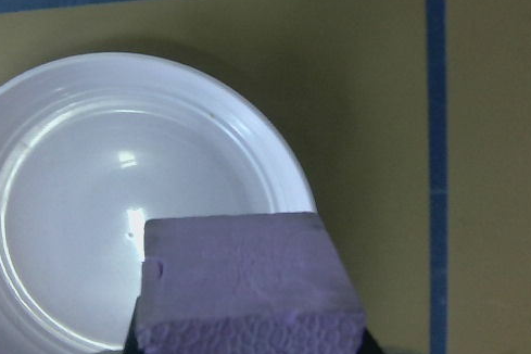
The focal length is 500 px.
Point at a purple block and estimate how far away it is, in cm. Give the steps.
Location: (249, 315)
Edge pixels: (137, 307), (361, 307)
Apparent span = 361 - 137 = 224 px
Real span: about 5.3 cm
Distance from the camera = focal length * real span / apparent span = 500 * 5.3 / 224 = 11.8 cm
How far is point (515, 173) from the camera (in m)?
0.265
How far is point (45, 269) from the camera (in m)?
0.279
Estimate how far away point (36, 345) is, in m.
0.281
